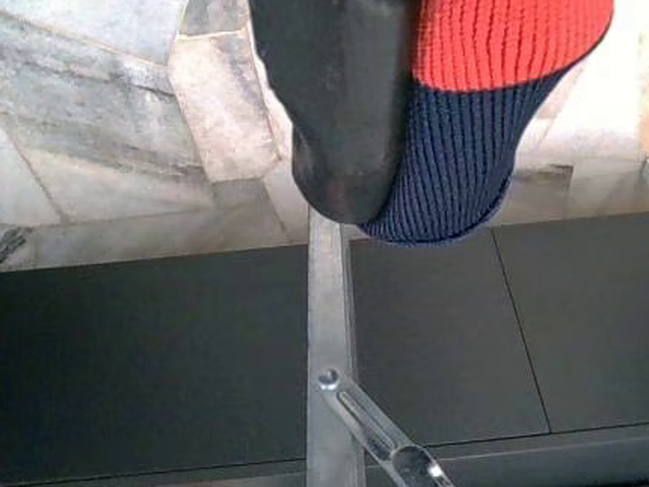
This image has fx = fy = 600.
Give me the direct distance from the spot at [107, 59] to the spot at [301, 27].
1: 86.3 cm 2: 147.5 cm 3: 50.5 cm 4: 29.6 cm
1
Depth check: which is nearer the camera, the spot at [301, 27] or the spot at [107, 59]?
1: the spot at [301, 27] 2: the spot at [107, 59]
1
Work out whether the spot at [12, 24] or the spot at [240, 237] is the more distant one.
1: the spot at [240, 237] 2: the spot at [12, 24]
1
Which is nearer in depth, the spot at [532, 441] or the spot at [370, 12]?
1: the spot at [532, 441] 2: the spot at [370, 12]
2
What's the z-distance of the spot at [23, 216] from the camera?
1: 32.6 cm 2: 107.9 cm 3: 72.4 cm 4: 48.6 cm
2
